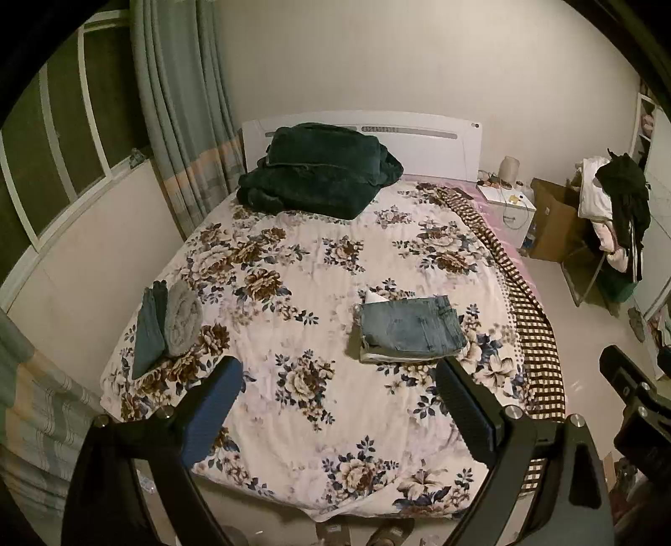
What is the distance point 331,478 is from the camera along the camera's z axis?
0.580m

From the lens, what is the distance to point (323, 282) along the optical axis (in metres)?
1.064

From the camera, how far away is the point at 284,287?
1.056 metres

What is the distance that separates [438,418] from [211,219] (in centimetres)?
162.3

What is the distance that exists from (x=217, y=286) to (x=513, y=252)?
1.497 metres

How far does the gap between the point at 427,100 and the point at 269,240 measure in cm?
157.8

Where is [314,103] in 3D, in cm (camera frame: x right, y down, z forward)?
(-18.4, -142.7, 165.4)

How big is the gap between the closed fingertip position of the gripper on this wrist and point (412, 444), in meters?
0.683

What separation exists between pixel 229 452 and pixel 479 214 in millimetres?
1728

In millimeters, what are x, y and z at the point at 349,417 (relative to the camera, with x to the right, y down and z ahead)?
(36, 391, 692)

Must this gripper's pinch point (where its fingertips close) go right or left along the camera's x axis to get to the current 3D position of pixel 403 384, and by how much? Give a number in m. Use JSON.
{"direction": "right", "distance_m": 0.205}

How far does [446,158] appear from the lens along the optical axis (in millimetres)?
1729

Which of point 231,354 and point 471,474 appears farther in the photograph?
point 231,354

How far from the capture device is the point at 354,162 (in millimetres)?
1496

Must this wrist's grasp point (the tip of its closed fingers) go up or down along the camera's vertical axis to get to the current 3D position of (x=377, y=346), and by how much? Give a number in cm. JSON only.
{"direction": "down", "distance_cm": 15.0}

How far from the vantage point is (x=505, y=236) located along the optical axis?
1.238 metres

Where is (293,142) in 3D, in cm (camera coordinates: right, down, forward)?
(-28.5, -92.9, 146.9)

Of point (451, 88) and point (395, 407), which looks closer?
point (395, 407)

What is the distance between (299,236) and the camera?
1.292 m

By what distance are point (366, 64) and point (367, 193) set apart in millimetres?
1070

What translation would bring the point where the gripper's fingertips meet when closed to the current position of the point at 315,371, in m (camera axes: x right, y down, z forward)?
(-0.073, 0.244, 0.665)

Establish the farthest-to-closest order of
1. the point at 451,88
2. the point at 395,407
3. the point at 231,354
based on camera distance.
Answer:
the point at 451,88
the point at 231,354
the point at 395,407

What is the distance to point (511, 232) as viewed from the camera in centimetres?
174.7

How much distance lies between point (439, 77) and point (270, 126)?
141.7cm

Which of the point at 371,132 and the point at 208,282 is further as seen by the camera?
the point at 371,132

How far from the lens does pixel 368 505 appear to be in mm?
513

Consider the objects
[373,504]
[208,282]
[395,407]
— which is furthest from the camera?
[208,282]
